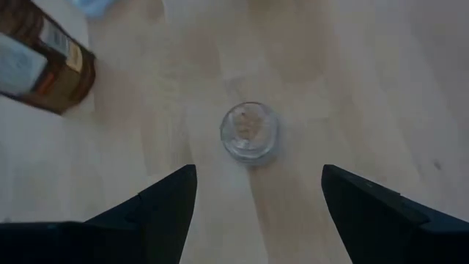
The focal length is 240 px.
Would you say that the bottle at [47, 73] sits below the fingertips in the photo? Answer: no
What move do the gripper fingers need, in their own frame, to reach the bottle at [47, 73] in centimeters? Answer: 16.6 centimeters left, 3.3 centimeters up, 10.2 centimeters forward
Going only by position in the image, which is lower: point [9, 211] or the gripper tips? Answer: point [9, 211]
